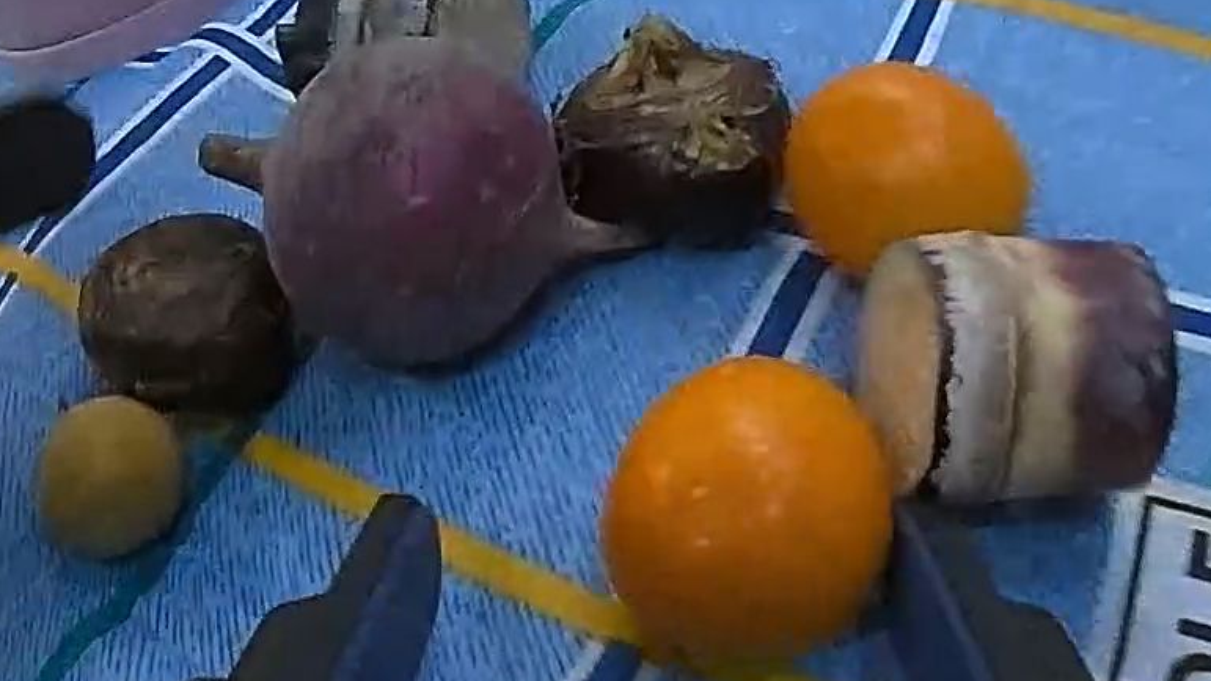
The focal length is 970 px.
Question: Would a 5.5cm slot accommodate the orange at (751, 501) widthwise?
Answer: yes

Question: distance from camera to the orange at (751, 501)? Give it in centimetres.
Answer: 10.2

